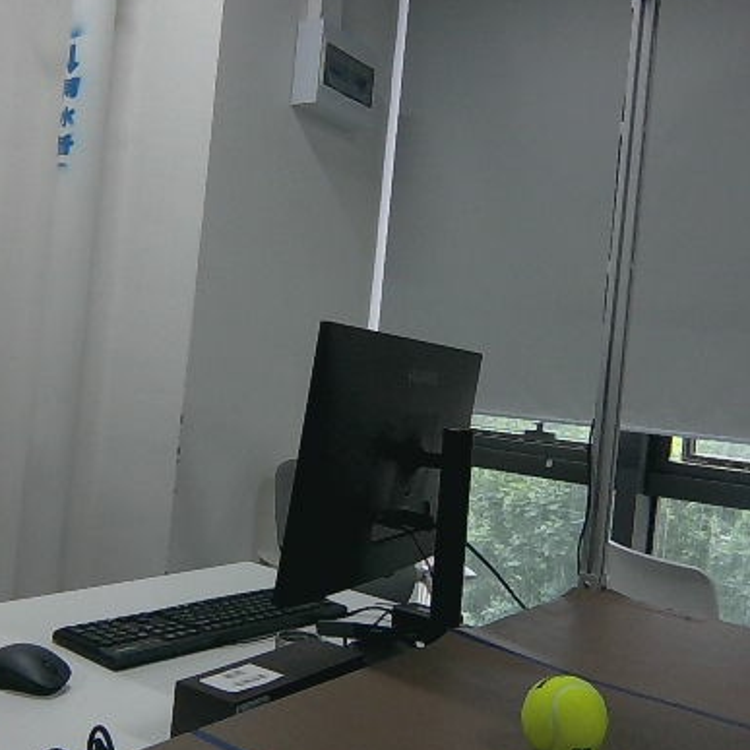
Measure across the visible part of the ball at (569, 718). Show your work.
Physical size ≈ 6.8 cm
Edges: (522, 718), (607, 718)
Size in the image = 607 - 522 = 85 px
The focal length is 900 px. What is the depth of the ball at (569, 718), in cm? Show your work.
Depth = focal length * physical size / size in the image = 900 * 6.8 / 85 = 72.0 cm
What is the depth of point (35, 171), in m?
2.41
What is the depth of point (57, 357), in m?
2.34
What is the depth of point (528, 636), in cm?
106.4
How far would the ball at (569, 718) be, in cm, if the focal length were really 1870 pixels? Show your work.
Depth = focal length * physical size / size in the image = 1870 * 6.8 / 85 = 149.6 cm
